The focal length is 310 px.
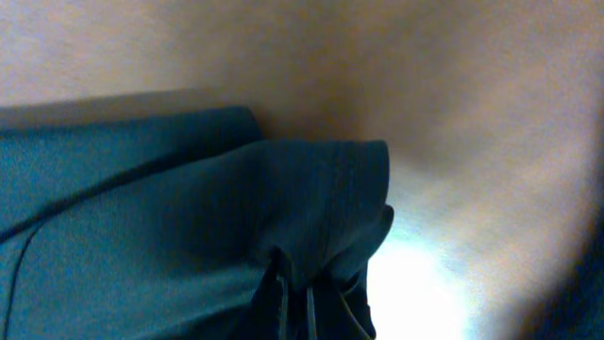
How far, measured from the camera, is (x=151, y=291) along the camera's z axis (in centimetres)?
10.8

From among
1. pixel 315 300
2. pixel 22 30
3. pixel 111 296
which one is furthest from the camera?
pixel 111 296

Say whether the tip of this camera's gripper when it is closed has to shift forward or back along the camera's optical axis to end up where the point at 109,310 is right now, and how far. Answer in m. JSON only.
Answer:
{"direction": "forward", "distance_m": 0.018}

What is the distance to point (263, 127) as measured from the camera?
3.54 inches

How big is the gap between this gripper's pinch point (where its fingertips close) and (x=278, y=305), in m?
0.028

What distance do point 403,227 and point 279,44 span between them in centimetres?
6.5

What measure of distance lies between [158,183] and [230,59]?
0.047m

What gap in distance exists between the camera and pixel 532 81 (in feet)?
0.257

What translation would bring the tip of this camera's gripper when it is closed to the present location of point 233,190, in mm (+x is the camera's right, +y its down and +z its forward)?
(-21, -28, 3)

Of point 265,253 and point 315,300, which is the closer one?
point 315,300

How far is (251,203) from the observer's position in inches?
3.87

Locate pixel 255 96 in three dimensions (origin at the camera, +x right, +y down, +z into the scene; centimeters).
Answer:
(-1.3, -2.0, 8.7)

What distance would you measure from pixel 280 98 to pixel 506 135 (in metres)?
0.063

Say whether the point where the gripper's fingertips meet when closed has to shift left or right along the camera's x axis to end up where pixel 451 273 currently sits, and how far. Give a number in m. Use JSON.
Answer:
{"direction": "right", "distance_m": 0.049}

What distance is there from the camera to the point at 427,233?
0.095m

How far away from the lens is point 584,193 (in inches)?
3.37

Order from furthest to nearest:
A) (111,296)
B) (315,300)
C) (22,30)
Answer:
(111,296) > (22,30) > (315,300)

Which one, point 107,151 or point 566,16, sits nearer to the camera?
point 566,16

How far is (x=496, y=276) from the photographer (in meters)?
0.097

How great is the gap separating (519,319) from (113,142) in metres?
0.147

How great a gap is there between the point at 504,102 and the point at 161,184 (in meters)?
0.104

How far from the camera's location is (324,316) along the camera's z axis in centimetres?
6.1

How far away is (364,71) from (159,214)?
79mm

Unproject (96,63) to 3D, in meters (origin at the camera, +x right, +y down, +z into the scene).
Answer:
(-0.060, -0.031, 0.089)

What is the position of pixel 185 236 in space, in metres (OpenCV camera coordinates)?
(-0.038, 0.023, 0.102)

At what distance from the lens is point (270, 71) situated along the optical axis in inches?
3.34
